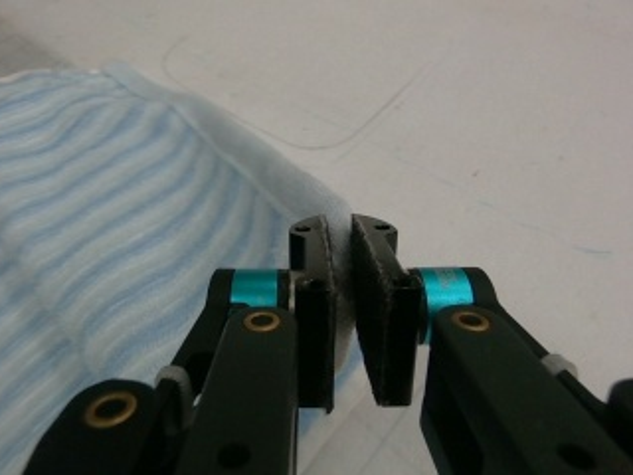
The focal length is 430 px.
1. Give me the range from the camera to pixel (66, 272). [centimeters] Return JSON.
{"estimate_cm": 17.8}
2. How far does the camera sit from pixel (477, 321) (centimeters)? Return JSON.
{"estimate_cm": 7.2}
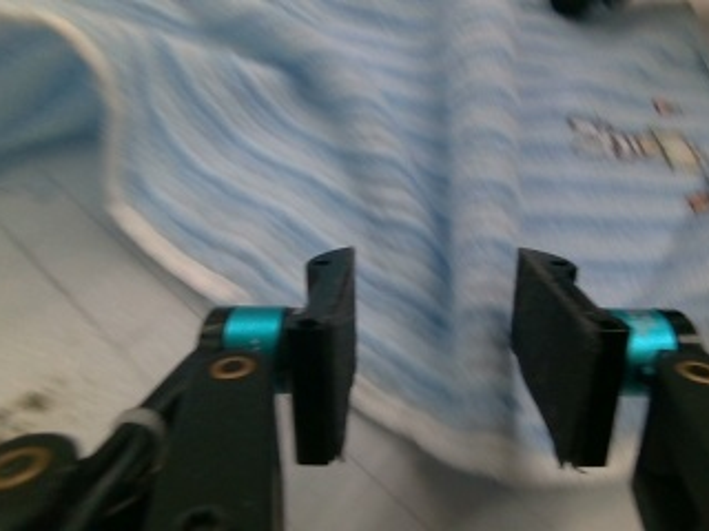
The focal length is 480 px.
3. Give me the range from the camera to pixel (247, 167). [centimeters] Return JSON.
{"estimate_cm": 14.4}
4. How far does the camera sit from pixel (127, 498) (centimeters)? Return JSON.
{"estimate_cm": 5.7}
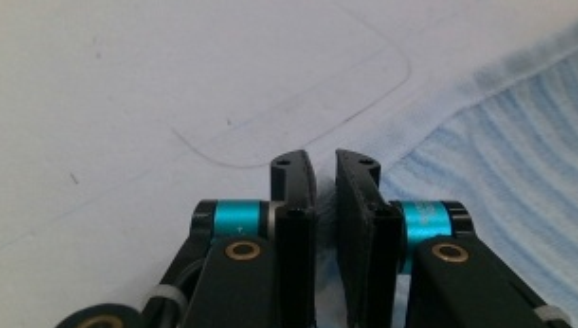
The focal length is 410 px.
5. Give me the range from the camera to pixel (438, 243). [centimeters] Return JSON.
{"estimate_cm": 7.4}
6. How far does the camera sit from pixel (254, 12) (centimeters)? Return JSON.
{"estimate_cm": 24.0}
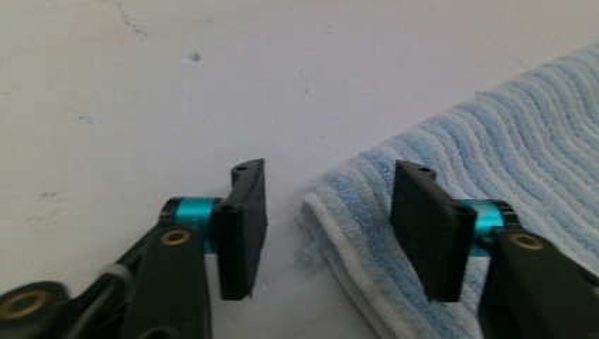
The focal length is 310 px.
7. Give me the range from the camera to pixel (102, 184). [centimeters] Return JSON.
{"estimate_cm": 11.1}
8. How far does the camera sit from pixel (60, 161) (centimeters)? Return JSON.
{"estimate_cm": 11.3}
